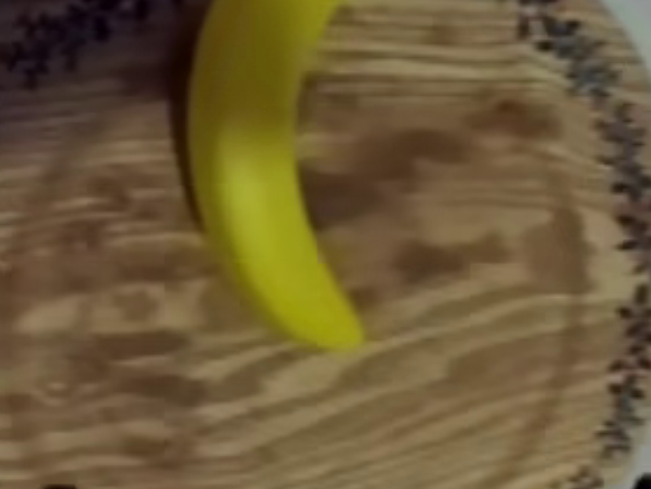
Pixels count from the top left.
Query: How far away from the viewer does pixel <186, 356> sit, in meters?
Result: Approximately 0.311m.
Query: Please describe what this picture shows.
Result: A smooth yellow banana, possibly a toy, lies on a wood-grain surface decorated with a dark floral pattern near its edge.
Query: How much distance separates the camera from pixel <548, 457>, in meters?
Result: Approximately 0.368m.
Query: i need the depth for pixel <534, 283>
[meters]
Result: Approximately 0.345m.
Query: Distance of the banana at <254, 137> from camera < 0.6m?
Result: Yes.
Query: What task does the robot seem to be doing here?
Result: It seems to be reaching toward a yellow banana on a wooden surface, perhaps to pick it up.
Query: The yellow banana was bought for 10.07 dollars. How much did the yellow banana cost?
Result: The yellow banana cost 10.07 dollars.
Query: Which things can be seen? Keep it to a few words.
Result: Yellow banana, wood-grain surface, dark floral border
